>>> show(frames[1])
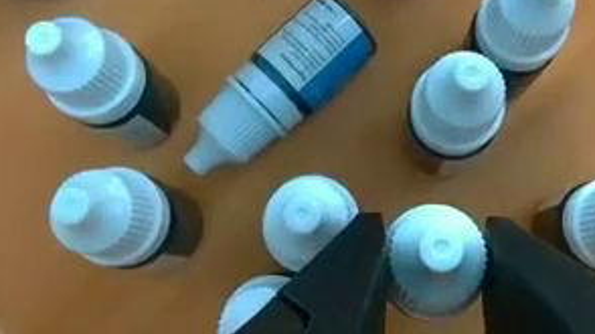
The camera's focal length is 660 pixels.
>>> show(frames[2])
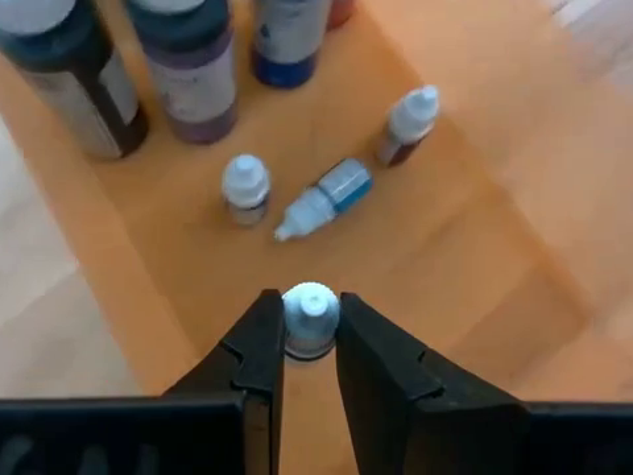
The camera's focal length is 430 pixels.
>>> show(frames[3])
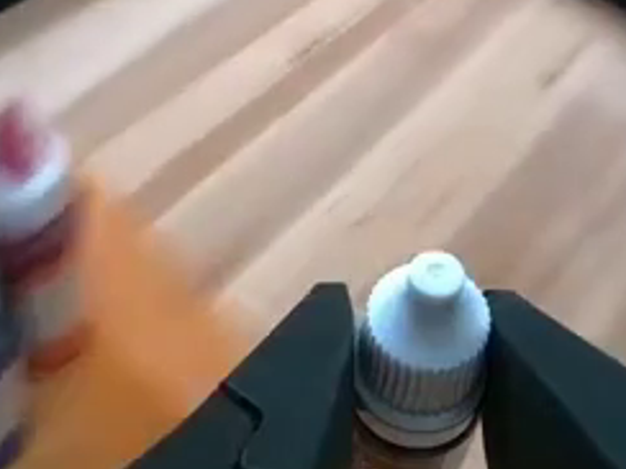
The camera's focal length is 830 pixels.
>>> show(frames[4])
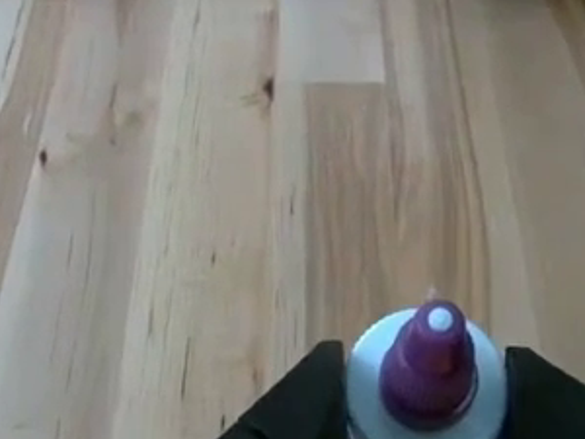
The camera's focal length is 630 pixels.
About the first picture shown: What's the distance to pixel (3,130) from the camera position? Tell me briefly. Pixel (3,130) sits about 0.163 m away.
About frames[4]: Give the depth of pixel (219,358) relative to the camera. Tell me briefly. 0.204 m.
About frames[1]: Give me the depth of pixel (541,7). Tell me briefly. 0.109 m from the camera.
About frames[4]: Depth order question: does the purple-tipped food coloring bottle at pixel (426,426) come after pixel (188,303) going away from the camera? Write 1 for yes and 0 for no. 0
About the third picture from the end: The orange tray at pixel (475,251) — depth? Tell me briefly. 0.208 m.
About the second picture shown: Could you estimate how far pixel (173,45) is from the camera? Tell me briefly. 0.135 m or so.
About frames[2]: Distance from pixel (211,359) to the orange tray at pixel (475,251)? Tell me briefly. approx 0.168 m
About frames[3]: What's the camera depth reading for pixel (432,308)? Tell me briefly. 0.093 m, roughly.
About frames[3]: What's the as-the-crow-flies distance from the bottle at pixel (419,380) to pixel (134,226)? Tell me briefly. Around 0.270 m.
